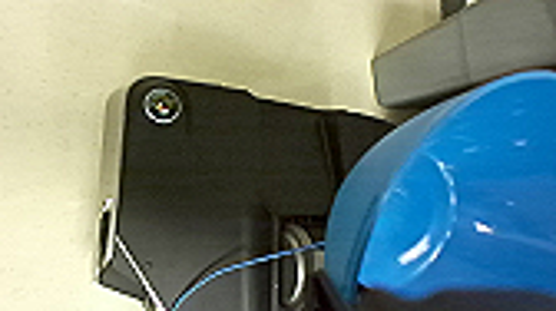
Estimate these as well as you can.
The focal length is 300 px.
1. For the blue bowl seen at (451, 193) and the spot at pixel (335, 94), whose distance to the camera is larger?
the spot at pixel (335, 94)
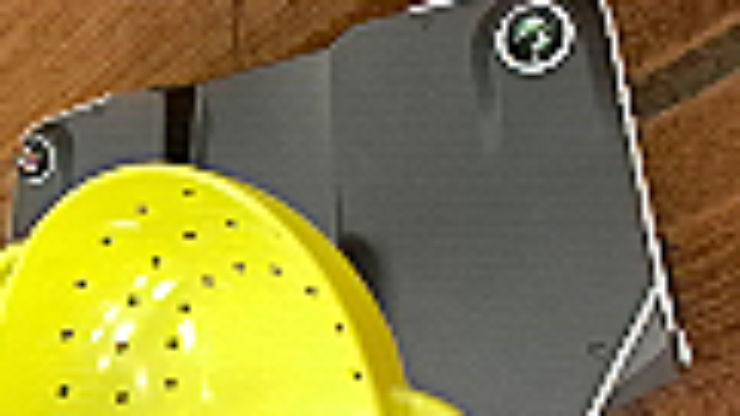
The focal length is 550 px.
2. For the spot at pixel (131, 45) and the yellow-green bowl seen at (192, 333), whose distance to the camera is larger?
the spot at pixel (131, 45)
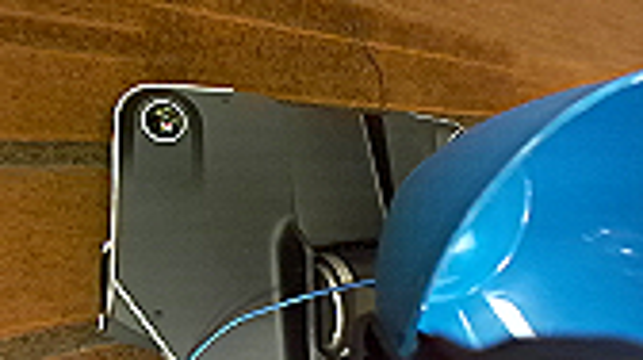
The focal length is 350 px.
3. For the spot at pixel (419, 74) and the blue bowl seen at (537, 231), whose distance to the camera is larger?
the spot at pixel (419, 74)
